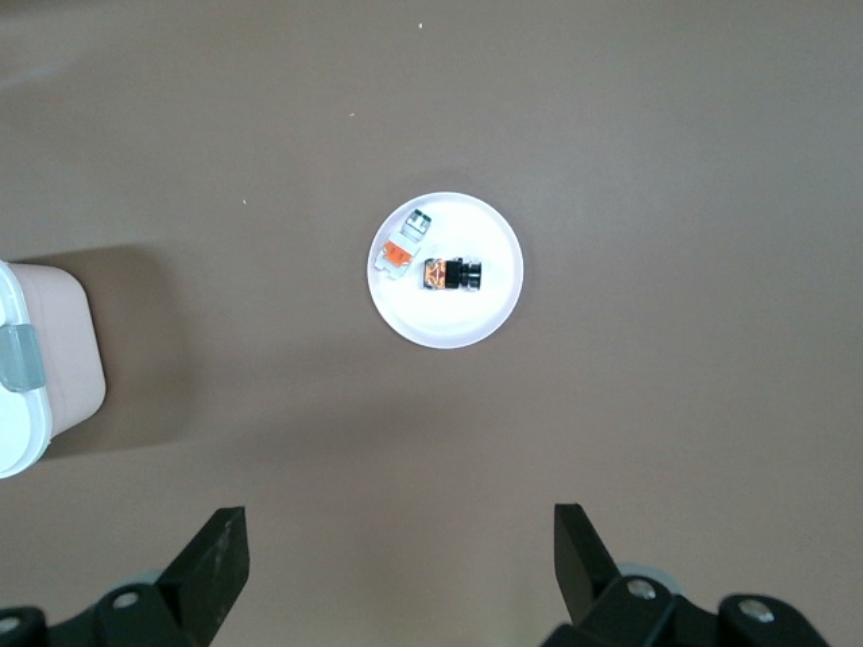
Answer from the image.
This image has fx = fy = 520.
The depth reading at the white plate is 638 millimeters.
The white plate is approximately 184 millimeters in width.
